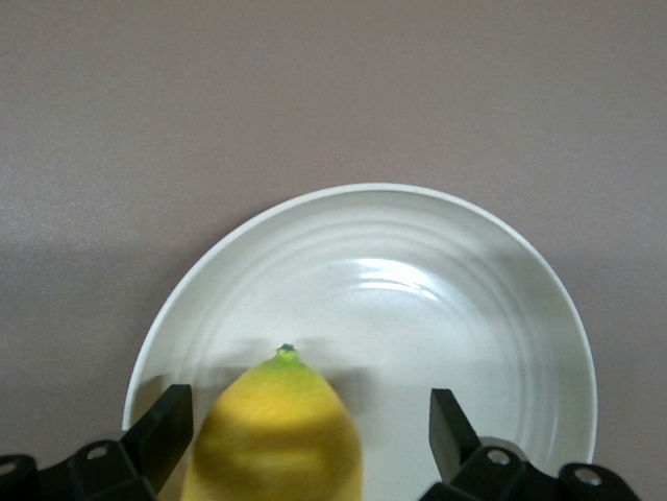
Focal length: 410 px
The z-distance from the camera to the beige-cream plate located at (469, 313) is 18.2 cm.
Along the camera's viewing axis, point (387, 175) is 18.3 cm out.
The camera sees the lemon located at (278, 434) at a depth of 12.7 cm.
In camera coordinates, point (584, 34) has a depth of 20.1 cm.
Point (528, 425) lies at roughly 18.4 cm from the camera.
